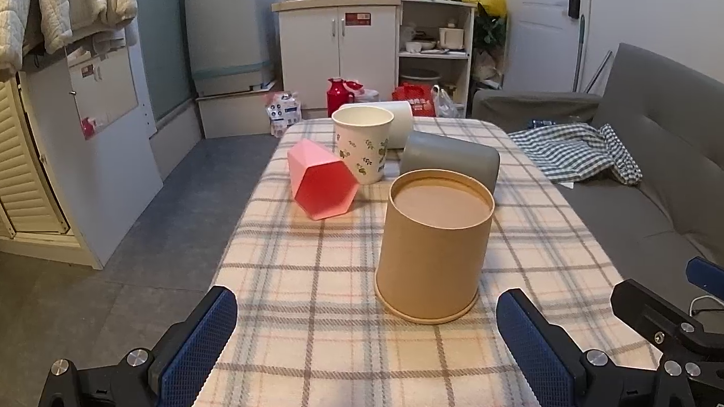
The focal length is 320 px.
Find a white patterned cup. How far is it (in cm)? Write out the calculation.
Pixel: (361, 126)
Opposite edges: (334, 139), (387, 148)
Apparent size = sqrt((387 - 334)^2 + (148 - 139)^2) = 54 px
Physical size: about 6.3 cm
Depth = focal length * physical size / apparent size = 320 * 6.3 / 54 = 37.3 cm
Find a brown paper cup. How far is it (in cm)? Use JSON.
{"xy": [439, 213], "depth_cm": 20.9}
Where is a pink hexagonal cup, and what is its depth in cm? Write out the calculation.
Pixel: (324, 187)
Opposite edges: (295, 200), (341, 159)
Apparent size = sqrt((341 - 295)^2 + (200 - 159)^2) = 62 px
Physical size: about 6.1 cm
Depth = focal length * physical size / apparent size = 320 * 6.1 / 62 = 31.5 cm
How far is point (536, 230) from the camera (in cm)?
31.4
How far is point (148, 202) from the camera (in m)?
1.259
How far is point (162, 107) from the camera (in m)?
1.441
